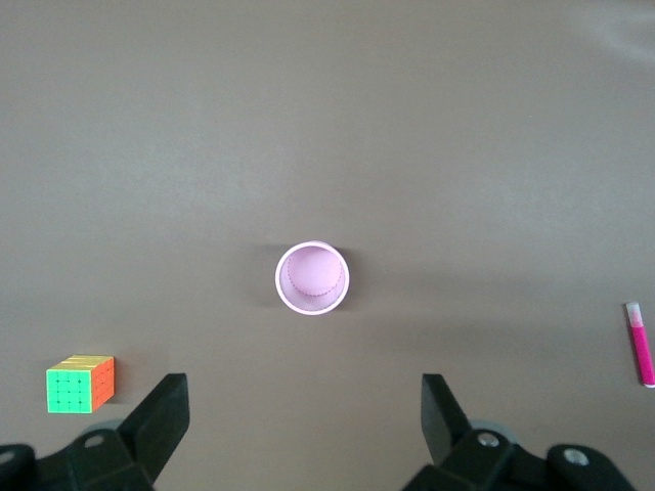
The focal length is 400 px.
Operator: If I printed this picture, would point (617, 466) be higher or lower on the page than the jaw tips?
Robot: lower
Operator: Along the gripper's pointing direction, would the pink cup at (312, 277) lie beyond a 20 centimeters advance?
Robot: yep
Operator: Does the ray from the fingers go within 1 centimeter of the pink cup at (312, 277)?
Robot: nope
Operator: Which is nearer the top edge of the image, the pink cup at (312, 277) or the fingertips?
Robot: the pink cup at (312, 277)
